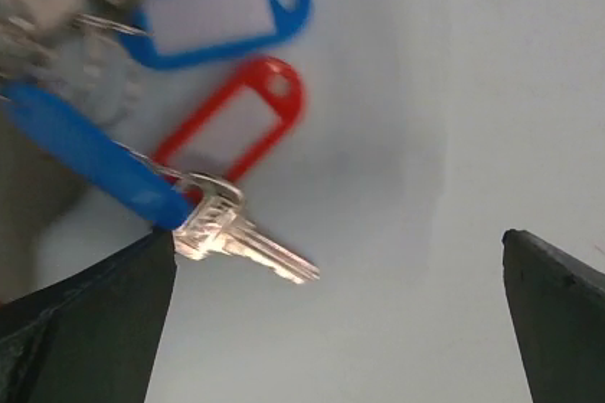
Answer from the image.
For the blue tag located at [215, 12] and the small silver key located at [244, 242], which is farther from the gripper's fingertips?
blue tag
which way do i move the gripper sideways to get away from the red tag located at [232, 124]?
right
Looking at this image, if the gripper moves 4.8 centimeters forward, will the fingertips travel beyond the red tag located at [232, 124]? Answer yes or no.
yes
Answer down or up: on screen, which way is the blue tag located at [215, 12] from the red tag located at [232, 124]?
up
